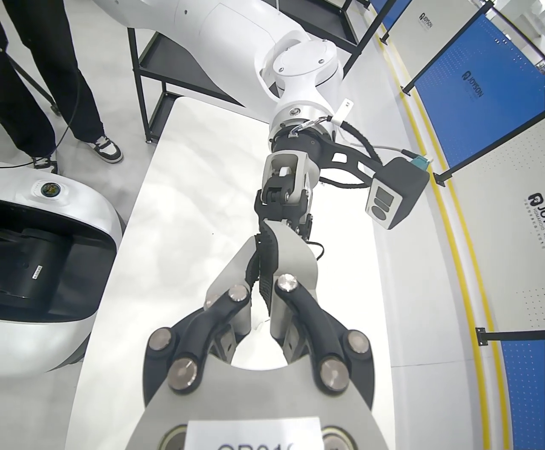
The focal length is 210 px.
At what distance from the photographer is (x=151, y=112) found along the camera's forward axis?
1.128 meters

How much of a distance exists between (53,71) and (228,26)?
0.780 metres

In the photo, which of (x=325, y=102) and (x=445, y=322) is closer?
(x=325, y=102)

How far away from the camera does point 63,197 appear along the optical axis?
0.533 m

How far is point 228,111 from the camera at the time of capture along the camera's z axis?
542mm

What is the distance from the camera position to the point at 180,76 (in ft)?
2.560

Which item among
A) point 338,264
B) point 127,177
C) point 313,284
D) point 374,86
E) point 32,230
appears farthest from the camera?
point 374,86

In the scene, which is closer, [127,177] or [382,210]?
[382,210]

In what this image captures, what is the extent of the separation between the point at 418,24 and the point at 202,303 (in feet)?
11.984

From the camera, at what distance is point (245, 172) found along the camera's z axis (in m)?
0.494

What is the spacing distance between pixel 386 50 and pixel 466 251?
2741 millimetres

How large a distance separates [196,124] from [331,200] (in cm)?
39.3

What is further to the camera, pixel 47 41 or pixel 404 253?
pixel 404 253

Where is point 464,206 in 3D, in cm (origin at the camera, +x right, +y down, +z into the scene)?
(169.2, -13.9, 161.3)

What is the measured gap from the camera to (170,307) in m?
0.347

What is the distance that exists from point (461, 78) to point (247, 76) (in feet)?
8.480

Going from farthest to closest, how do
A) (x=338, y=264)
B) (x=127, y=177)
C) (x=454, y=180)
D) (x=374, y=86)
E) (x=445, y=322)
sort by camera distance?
(x=374, y=86), (x=454, y=180), (x=445, y=322), (x=127, y=177), (x=338, y=264)

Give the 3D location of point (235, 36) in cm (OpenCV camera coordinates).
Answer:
(-2.9, -20.5, 21.6)

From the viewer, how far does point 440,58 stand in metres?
1.859

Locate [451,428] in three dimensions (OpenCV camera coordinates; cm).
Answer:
(114.0, 122.8, 107.1)

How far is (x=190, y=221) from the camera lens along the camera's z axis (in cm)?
41.1

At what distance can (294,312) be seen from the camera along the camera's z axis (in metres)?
0.073

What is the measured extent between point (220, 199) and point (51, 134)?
0.853 m
